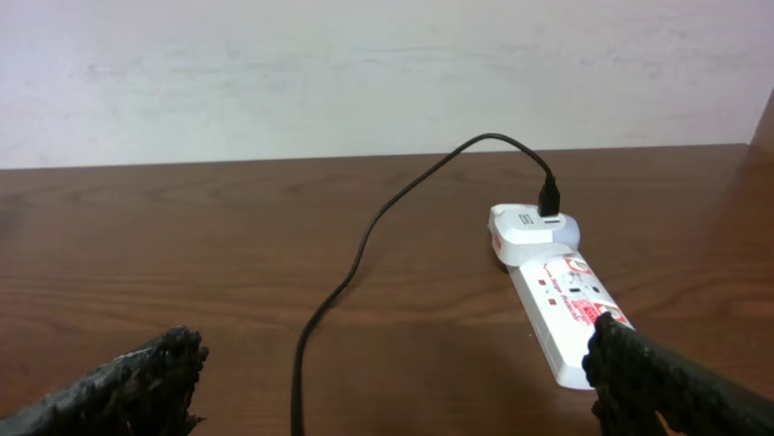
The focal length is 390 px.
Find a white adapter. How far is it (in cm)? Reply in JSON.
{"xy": [565, 297], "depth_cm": 30.0}
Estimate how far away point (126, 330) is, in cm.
32.6
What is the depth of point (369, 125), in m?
0.591
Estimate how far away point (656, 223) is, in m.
0.424
